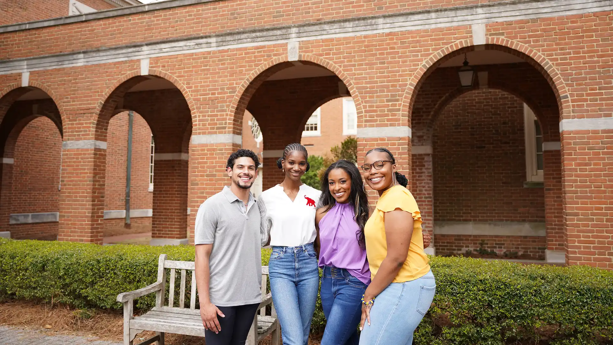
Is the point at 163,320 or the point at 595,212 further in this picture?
the point at 595,212

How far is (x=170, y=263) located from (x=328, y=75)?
299 inches

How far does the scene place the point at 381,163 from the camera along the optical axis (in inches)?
99.7

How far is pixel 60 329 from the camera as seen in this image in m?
5.45

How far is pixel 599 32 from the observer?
6.62m

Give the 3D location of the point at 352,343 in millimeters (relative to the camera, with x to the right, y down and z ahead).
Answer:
(314, 1165, 2760)

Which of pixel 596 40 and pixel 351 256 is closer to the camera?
pixel 351 256

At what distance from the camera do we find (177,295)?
5242 mm

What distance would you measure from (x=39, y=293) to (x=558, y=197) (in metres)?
10.2

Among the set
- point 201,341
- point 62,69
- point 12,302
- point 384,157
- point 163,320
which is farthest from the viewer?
point 62,69

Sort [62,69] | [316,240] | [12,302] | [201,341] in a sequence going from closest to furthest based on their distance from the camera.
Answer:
[316,240]
[201,341]
[12,302]
[62,69]

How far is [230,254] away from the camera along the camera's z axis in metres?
2.75

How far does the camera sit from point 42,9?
1409cm

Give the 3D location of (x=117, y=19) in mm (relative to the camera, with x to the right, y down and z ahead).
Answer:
(-4304, -3469, 9234)

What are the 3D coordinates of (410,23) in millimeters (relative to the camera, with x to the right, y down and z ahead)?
(1878, -2698, 7336)

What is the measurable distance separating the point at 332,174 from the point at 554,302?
9.58ft

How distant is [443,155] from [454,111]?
1209 mm

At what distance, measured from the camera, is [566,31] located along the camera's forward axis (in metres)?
6.75

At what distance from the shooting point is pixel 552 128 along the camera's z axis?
9320mm

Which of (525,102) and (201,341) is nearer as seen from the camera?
(201,341)

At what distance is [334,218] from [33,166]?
1496cm

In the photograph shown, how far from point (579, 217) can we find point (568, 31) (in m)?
3.06

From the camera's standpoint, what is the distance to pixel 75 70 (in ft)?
30.8
